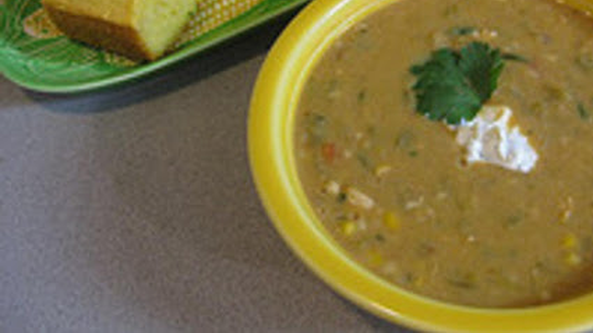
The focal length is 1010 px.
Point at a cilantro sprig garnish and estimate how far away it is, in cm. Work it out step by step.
Position in the image: (458, 81)
Endpoints: (417, 106), (514, 55)
Size in the image = sqrt((514 - 417)**2 + (106 - 55)**2) = 110 px
Actual size ~ 3.8 cm
Distance = focal length * actual size / size in the image = 1010 * 3.8 / 110 = 34.9 cm
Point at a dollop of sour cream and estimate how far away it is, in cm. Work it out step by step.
Position in the image: (496, 140)
Endpoints: (449, 126), (536, 160)
Size in the image = sqrt((536 - 449)**2 + (160 - 126)**2) = 93 px
Actual size ~ 3.1 cm
Distance = focal length * actual size / size in the image = 1010 * 3.1 / 93 = 33.7 cm
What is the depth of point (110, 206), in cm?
36.6
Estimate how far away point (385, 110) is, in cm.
34.5
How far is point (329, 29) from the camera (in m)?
0.364
